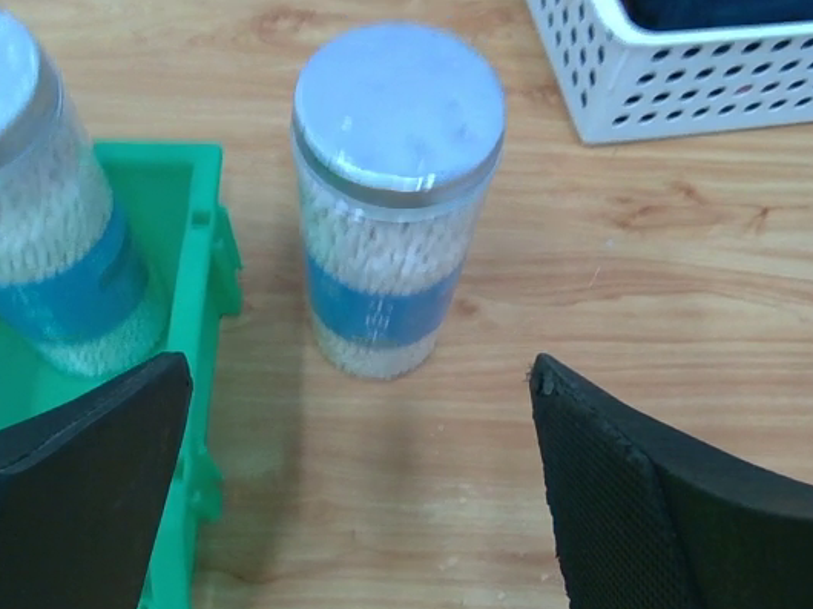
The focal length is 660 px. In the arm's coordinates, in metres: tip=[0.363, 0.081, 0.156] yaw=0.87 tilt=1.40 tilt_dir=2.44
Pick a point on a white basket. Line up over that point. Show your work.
White basket: at (654, 85)
Spot straight below the gripper: (352, 505)
Gap right in the picture ≈ 0.139 m
Gap up in the picture ≈ 0.183 m
Picture right, in the arm's axes = (cos(yaw), sin(yaw)) = (cos(0.87), sin(0.87)) = (0.645, 0.764)
Picture up, in the arm's axes = (-sin(yaw), cos(yaw)) = (-0.764, 0.645)
Move = gap right · picture right + gap up · picture up = 0.139 · (0.645, 0.764) + 0.183 · (-0.764, 0.645) = (-0.050, 0.224) m
New position = tip + move = (0.363, 0.081) + (-0.050, 0.224) = (0.313, 0.305) m
Distance to move = √((-0.050)² + 0.224²) = 0.230 m
Lined up before moving (within 0.02 m)? 0.230 ≥ 0.02, so no
